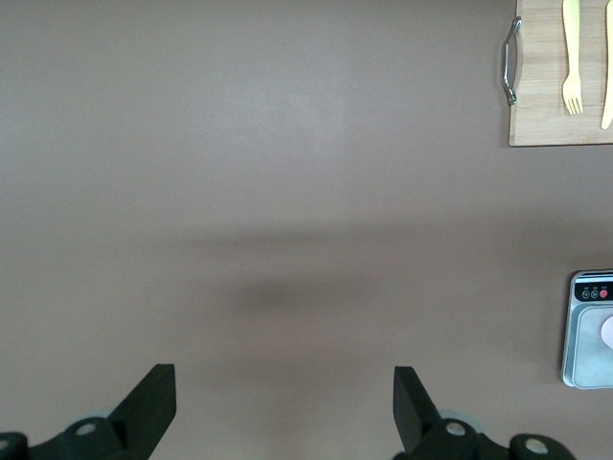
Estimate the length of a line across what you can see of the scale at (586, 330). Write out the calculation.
True size ≈ 19.7 cm
Edges: (587, 271), (587, 388)
Size in the image = 388 - 271 = 117 px
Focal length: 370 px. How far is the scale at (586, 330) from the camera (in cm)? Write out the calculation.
Depth = focal length × true size / size in the image = 370 × 19.7 / 117 = 62.3 cm
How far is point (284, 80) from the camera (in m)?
0.531
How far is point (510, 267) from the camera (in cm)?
59.7
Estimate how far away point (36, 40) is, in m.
0.509
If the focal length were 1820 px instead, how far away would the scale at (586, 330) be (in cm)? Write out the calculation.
Depth = focal length × true size / size in the image = 1820 × 19.7 / 117 = 306.4 cm
